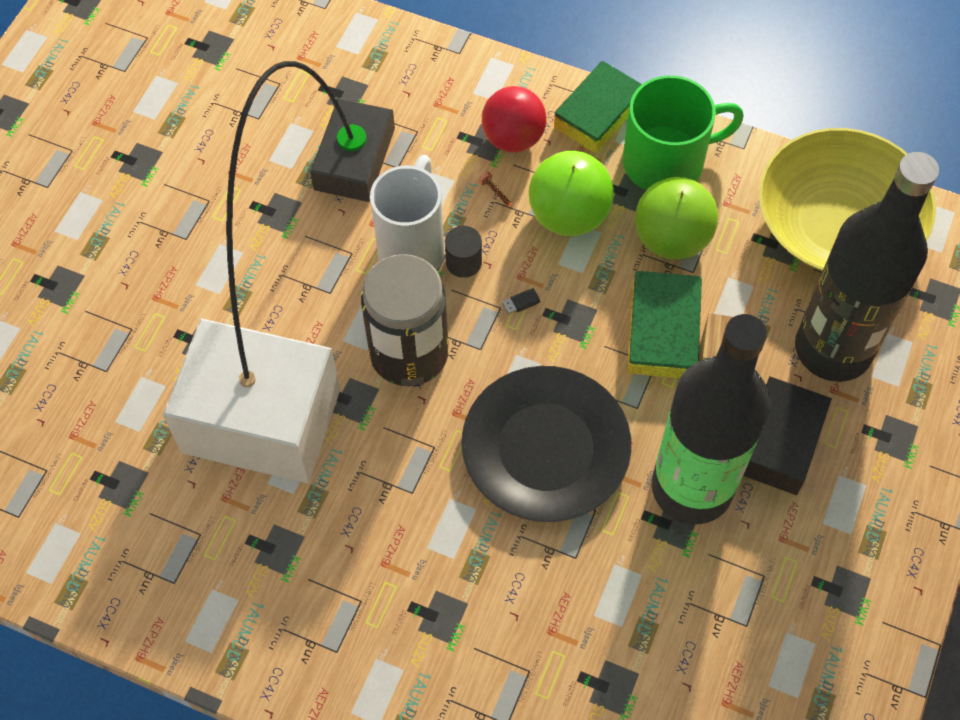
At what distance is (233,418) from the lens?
123.9 centimetres

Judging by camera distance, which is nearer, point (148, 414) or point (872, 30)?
point (148, 414)

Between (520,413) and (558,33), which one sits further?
(558,33)

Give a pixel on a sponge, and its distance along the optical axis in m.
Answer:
(596, 107), 1.463 m

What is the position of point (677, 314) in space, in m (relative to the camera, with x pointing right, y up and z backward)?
(0.188, 0.043, -1.353)

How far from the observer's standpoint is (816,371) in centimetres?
134.8

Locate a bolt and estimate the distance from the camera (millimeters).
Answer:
(487, 180), 1444 millimeters

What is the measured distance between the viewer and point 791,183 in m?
1.44

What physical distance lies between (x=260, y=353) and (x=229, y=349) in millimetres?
28

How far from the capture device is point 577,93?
147.1cm

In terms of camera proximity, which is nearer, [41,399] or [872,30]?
[41,399]

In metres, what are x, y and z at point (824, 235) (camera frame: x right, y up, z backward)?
(0.344, 0.124, -1.420)

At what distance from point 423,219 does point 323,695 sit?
0.44 meters

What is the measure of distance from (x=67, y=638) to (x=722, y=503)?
58.6 centimetres

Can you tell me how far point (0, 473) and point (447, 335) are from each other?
1.417 feet

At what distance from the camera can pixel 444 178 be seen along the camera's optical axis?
1457 mm

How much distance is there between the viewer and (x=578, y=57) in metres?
2.41

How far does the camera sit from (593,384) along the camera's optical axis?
133.4 centimetres

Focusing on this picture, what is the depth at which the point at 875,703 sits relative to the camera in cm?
121.4
